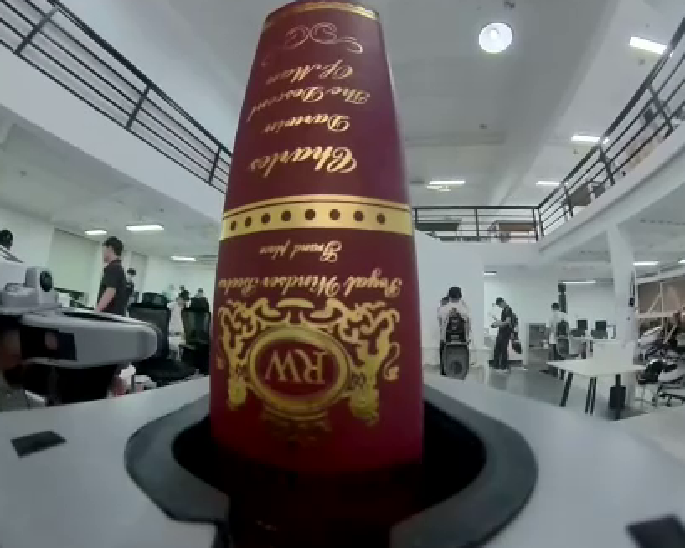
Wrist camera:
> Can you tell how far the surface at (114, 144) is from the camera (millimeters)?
Approximately 1864 mm.
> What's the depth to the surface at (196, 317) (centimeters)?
That's 287.6 cm.
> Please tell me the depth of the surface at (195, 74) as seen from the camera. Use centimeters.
Somewhere near 288.2 cm.
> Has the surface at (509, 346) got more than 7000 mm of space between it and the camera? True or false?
False.
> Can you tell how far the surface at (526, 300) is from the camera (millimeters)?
The surface at (526, 300) sits about 5688 mm away.
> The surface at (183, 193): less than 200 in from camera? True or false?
True.
